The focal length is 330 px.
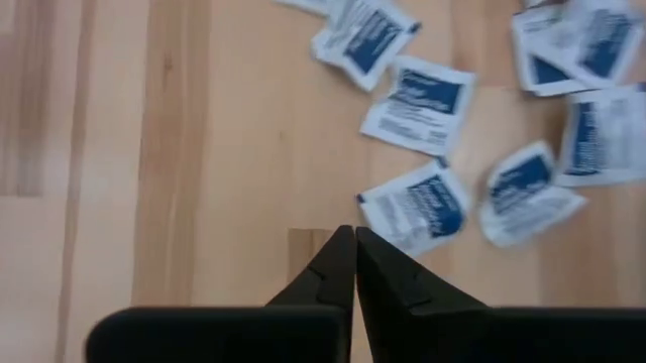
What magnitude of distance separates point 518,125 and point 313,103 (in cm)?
11.0

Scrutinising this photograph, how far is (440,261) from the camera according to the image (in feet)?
0.548

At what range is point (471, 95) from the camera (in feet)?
0.576

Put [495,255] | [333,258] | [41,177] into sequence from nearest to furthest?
[333,258], [495,255], [41,177]

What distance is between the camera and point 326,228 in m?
0.174

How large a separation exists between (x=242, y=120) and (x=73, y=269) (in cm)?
12.7

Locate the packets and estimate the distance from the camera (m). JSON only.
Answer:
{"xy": [416, 99], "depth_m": 0.177}

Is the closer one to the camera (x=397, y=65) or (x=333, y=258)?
(x=333, y=258)

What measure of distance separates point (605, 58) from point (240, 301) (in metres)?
0.229

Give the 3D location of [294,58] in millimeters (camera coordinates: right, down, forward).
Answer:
(-17, -71, 187)

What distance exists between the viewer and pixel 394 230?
6.70 inches

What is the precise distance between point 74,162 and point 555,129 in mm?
270

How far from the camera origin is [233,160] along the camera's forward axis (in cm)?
18.2

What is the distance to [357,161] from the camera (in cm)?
17.7

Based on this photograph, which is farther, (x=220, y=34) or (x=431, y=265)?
(x=220, y=34)

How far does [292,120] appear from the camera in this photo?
182 millimetres

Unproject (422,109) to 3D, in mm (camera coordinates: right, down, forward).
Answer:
(53, -40, 176)

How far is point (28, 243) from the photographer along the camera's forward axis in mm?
186
